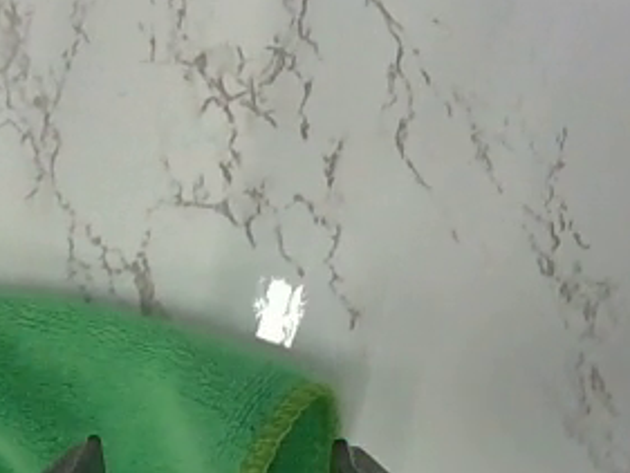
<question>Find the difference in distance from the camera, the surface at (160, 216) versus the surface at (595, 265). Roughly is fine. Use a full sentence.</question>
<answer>The additional distance from the camera to the surface at (160, 216), beyond the surface at (595, 265), is 3 cm.</answer>
